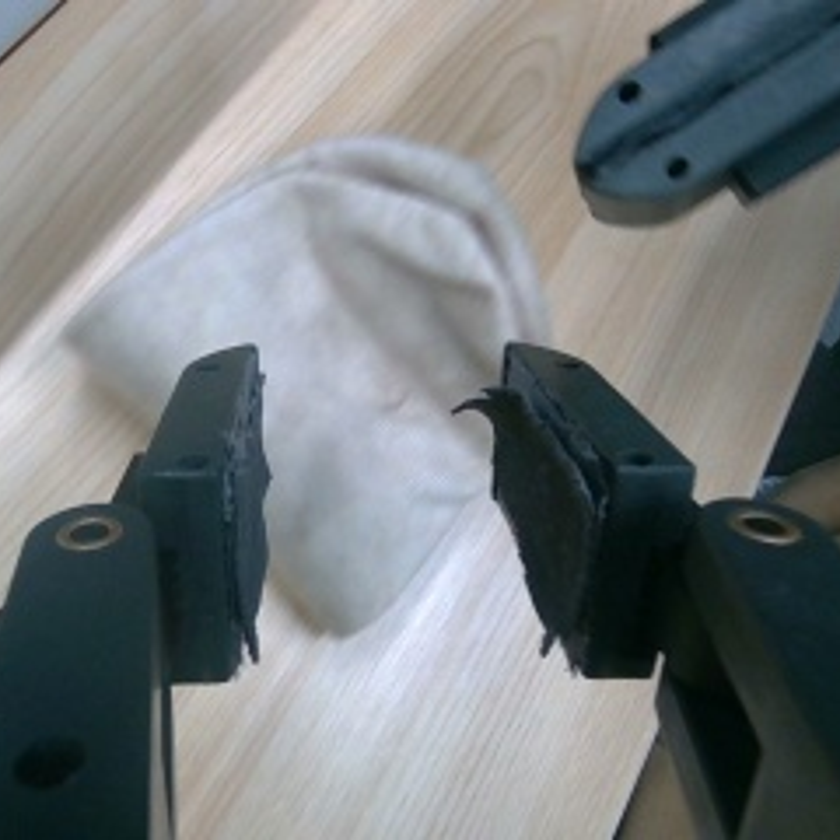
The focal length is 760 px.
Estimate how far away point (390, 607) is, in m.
0.17
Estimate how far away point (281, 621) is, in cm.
16.7
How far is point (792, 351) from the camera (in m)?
0.23
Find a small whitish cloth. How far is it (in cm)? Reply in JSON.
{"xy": [351, 264], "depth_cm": 18.8}
